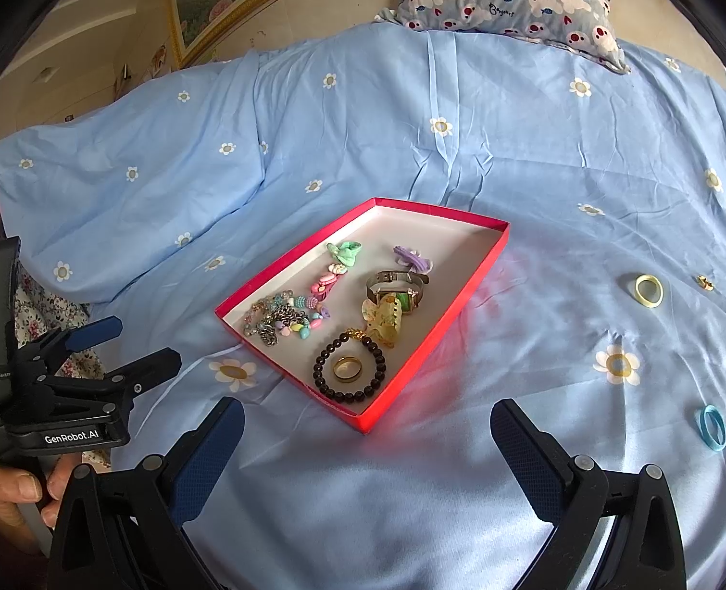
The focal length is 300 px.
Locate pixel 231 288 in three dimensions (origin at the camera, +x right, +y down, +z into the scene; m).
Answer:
(-0.193, -0.011, 0.405)

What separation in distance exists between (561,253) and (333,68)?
2.216ft

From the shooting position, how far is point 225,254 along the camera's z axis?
1.679ft

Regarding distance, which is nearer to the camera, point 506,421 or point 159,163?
point 506,421

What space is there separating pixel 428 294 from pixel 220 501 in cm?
25.2

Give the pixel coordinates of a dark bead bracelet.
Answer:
[349,368]

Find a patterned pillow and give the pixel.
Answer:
(503, 6)

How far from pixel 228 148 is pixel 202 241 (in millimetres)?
345

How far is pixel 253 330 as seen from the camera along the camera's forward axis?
288 mm

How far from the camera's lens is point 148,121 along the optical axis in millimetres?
589

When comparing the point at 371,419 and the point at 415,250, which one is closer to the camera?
the point at 371,419

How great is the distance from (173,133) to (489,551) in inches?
41.04

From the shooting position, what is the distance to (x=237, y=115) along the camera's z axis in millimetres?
753

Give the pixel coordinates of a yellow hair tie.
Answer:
[649, 291]

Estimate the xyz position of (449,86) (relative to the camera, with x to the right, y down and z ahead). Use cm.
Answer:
(17.9, -44.2, 48.8)

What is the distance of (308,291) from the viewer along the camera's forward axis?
1.071 ft

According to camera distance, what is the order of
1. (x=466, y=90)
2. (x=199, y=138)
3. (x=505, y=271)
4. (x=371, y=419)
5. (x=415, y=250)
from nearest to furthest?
(x=371, y=419) < (x=505, y=271) < (x=415, y=250) < (x=466, y=90) < (x=199, y=138)

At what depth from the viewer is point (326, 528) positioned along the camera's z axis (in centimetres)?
12.4

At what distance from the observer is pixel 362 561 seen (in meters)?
0.10

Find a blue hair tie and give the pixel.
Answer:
(713, 426)

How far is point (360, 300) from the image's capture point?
0.30 meters
